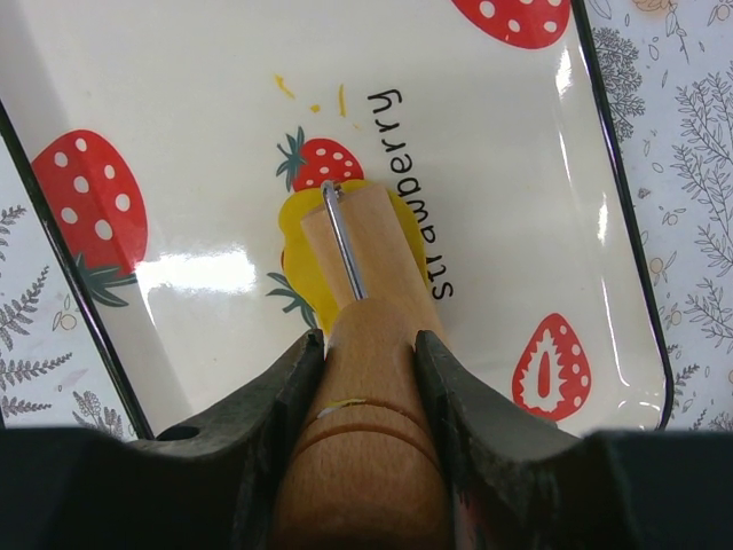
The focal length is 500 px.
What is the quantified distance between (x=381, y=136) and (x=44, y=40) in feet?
0.518

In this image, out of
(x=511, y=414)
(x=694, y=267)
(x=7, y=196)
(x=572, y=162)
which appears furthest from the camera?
(x=694, y=267)

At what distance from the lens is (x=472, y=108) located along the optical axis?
247 millimetres

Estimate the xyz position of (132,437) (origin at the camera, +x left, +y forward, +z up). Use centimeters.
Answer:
(11.9, 25.0, -8.2)

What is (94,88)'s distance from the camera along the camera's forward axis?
0.740 ft

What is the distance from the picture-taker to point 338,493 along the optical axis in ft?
0.254

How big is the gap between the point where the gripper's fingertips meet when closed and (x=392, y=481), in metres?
0.071

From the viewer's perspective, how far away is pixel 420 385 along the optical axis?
0.392 ft

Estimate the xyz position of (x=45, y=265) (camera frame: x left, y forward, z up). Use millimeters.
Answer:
(153, 234, 5)

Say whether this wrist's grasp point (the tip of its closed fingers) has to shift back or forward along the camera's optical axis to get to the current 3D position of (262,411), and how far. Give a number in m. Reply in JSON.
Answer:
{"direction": "back", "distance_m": 0.064}

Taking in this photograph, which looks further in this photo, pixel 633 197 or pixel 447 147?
pixel 633 197

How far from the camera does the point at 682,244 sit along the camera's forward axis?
0.901ft

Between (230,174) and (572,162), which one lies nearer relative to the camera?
(230,174)

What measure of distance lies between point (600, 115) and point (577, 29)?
44 mm

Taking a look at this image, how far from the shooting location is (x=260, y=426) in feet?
0.259

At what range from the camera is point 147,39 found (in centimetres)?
22.5

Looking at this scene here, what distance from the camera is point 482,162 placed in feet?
0.825

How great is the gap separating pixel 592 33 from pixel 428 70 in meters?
0.089

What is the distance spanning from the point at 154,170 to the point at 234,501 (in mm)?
205

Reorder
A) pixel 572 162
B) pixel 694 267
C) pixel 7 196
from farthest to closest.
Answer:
pixel 694 267 → pixel 572 162 → pixel 7 196

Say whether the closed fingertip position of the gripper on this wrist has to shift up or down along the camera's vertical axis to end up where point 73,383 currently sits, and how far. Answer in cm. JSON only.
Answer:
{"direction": "down", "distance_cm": 3.3}

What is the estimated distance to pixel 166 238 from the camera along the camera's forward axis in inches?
9.35

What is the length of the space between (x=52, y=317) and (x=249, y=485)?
216 millimetres

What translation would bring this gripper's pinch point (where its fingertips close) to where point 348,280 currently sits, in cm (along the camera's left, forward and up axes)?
(0.7, 5.5, 1.8)

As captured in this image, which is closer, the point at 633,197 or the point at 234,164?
the point at 234,164

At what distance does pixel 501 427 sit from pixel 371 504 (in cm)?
2.3

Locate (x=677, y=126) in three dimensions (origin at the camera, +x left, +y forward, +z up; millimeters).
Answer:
(-168, 265, 80)
